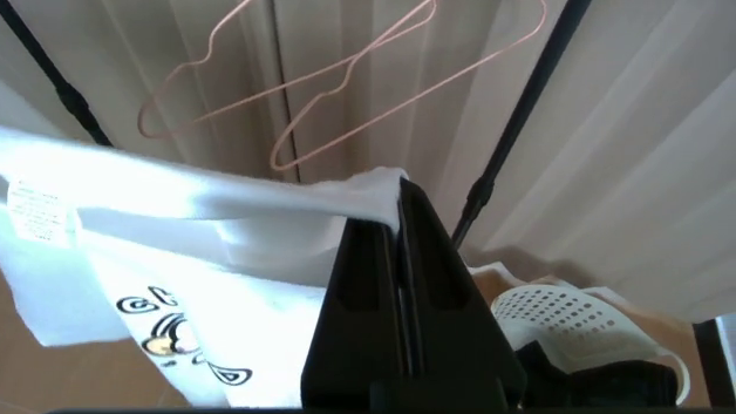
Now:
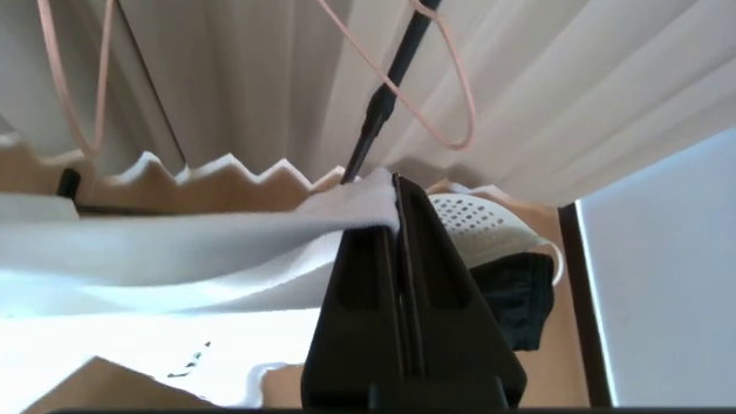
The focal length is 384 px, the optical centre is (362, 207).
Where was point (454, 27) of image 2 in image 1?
[555, 131]
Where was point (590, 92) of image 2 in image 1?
[711, 195]
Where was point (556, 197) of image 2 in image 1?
[687, 310]
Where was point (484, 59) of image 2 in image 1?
[587, 159]
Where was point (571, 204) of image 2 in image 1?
[710, 321]
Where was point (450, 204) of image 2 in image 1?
[553, 297]
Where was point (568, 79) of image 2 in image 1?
[683, 181]
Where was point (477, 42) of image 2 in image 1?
[579, 145]
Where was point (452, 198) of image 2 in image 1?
[555, 291]
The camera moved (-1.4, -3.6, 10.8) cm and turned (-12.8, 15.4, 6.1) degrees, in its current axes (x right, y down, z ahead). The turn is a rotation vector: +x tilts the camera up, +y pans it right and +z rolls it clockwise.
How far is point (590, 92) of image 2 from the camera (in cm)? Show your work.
In image 1: (711, 195)
Lens distortion: small
With the camera's turn undone = (711, 195) rotated by (12.8, -15.4, -6.1) degrees = (559, 89)
Parallax in x = 559 - 590 = -31 px
Pixels from centre = 559 - 362 = 197 px
Depth = (focal length × move right - pixels from centre × move ahead) / parallax = (384 × (-1.4) - 197 × 10.8) / (-31) = (-537.6 - 2127.6) / (-31) = -2665.2 / (-31) = 86.0 cm
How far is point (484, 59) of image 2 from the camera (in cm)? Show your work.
In image 1: (587, 159)
Lens distortion: small
With the camera's turn undone = (587, 159) rotated by (12.8, -15.4, -6.1) degrees = (463, 60)
Parallax in x = 463 - 484 = -21 px
Pixels from centre = 463 - 362 = 101 px
Depth = (focal length × move right - pixels from centre × move ahead) / parallax = (384 × (-1.4) - 101 × 10.8) / (-21) = (-537.6 - 1090.8) / (-21) = -1628.4 / (-21) = 77.5 cm
